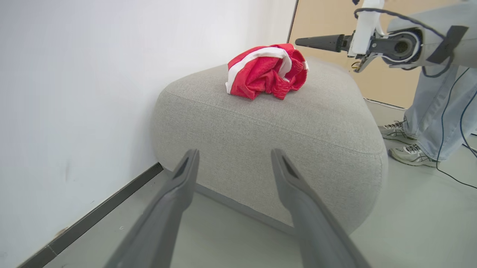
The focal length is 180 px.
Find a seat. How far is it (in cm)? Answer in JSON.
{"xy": [297, 127], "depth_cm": 34.8}
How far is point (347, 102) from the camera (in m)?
0.44
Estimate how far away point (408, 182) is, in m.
0.78
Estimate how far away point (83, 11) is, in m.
0.30
